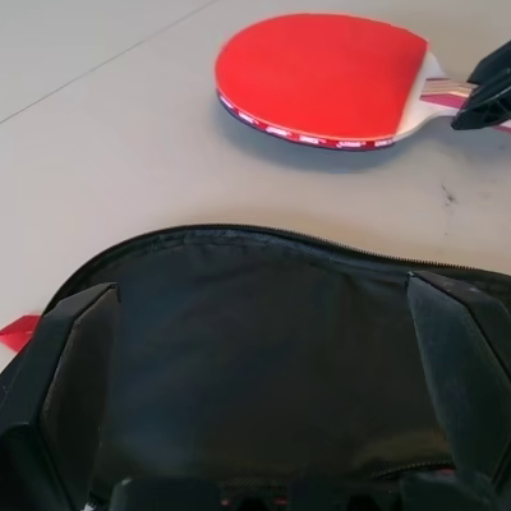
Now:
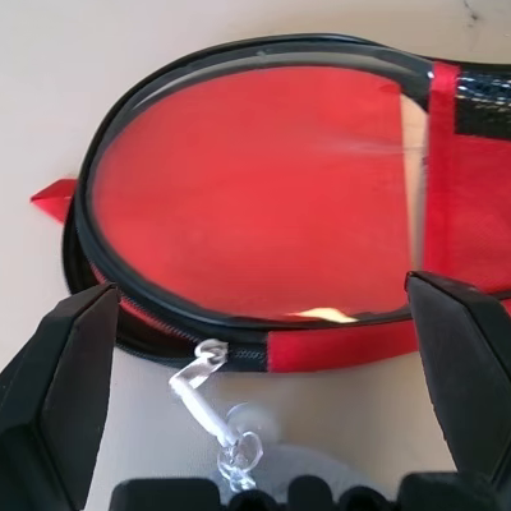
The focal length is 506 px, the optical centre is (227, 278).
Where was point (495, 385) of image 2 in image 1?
on the gripper
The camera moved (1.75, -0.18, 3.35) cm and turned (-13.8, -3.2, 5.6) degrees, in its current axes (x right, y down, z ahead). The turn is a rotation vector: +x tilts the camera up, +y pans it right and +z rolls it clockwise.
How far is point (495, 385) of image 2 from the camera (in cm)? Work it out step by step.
Match in image 1: it moves with the camera, so can't triangulate
Estimated depth ≈ 8.1 cm
